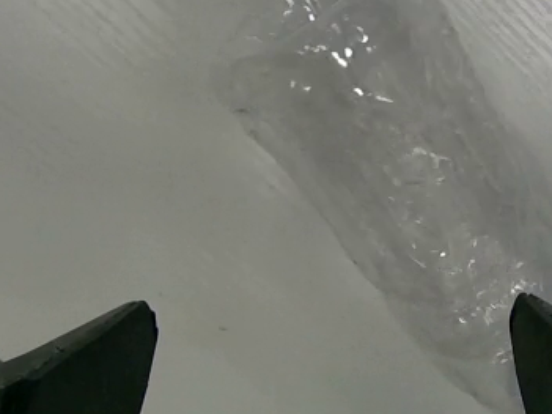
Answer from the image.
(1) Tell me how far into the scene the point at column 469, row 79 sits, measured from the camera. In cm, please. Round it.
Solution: 22cm.
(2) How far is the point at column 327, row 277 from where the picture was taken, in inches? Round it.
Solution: 10in.
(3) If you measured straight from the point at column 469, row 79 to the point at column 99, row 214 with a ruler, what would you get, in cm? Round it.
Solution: 15cm.
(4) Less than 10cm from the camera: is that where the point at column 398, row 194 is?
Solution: No.
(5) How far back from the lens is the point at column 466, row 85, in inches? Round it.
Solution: 9in.
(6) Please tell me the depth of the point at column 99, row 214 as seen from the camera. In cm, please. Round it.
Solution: 25cm.
